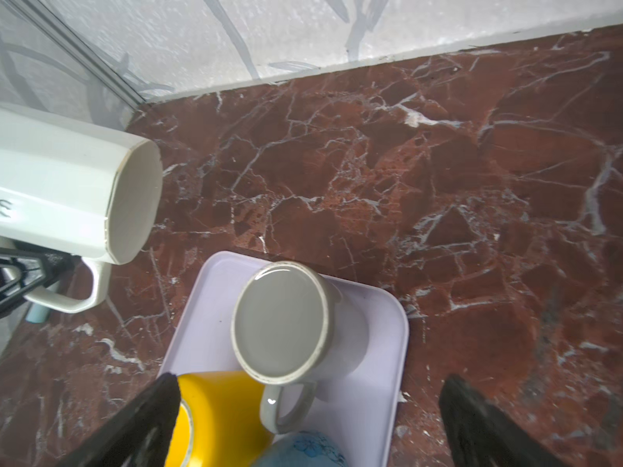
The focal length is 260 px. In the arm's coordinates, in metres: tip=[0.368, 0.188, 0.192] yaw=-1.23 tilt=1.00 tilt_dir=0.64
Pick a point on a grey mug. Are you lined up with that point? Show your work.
Grey mug: pixel (281, 323)
Spot straight below the gripper: (384, 380)
Error right in the picture ≈ -0.045 m
Error up in the picture ≈ 0.034 m
Picture right, in the arm's axes = (cos(yaw), sin(yaw)) = (cos(-1.23), sin(-1.23)) = (0.334, -0.942)
Picture up, in the arm's axes = (-sin(yaw), cos(yaw)) = (0.942, 0.334)
Move = error right × picture right + error up × picture up = -0.045 × (0.334, -0.942) + 0.034 × (0.942, 0.334) = (0.017, 0.054) m
Goal = tip + move = (0.368, 0.188) + (0.017, 0.054) = (0.385, 0.242) m
Length of the move = √(0.017² + 0.054²) = 0.057 m
Lined up (within 0.02 m)? 0.057 ≥ 0.02, so no
